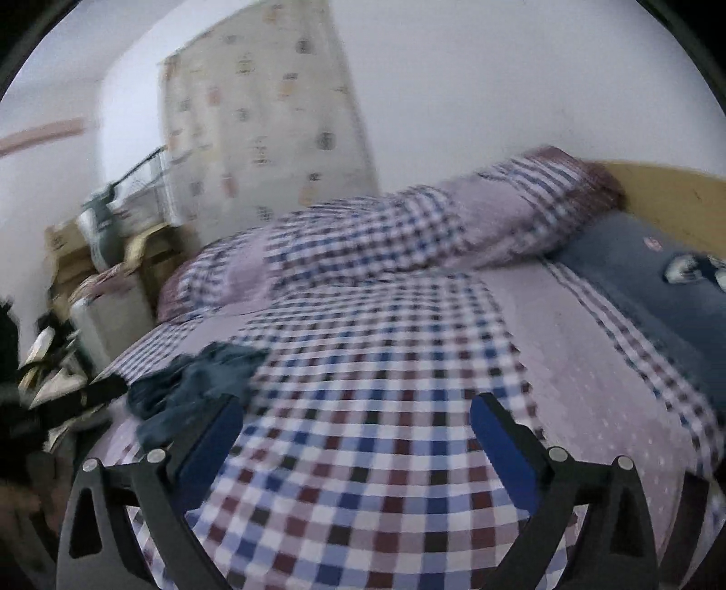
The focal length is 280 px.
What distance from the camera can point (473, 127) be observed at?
0.987 m

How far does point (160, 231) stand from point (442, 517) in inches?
70.75

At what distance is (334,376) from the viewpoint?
0.508 meters

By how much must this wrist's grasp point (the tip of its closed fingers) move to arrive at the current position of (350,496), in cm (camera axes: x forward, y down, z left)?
(15.3, 18.1, 1.0)

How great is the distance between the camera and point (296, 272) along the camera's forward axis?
2.964 ft

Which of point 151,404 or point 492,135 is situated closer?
point 151,404

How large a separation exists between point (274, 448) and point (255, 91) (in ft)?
5.189

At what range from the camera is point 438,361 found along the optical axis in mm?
489

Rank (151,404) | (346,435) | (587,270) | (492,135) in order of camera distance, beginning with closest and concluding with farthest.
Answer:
1. (346,435)
2. (151,404)
3. (587,270)
4. (492,135)

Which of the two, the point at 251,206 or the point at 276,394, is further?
the point at 251,206

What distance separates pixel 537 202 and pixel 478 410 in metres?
0.860

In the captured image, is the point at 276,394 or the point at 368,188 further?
the point at 368,188

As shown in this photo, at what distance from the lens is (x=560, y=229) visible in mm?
696

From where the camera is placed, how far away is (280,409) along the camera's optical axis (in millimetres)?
453

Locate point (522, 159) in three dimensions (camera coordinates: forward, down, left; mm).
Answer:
(817, -596, -633)

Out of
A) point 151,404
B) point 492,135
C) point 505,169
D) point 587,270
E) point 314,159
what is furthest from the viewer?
point 314,159

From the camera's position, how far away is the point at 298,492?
289mm

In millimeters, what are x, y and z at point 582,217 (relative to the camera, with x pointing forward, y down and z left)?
(656, -319, -740)

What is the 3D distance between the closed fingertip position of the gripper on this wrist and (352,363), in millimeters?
406

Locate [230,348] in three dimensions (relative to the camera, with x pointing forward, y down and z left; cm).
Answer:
(65.7, 8.7, 32.6)

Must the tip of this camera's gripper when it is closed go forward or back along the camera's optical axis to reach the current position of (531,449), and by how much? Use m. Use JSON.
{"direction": "back", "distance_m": 0.062}

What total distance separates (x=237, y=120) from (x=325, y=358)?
1.392 m

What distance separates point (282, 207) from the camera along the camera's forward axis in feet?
4.352

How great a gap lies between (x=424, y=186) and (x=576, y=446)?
3.516ft

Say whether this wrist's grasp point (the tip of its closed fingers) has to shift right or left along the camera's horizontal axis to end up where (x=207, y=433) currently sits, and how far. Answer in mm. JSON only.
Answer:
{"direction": "left", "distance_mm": 53}

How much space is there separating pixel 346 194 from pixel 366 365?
0.991 m

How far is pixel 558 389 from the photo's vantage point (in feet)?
1.167
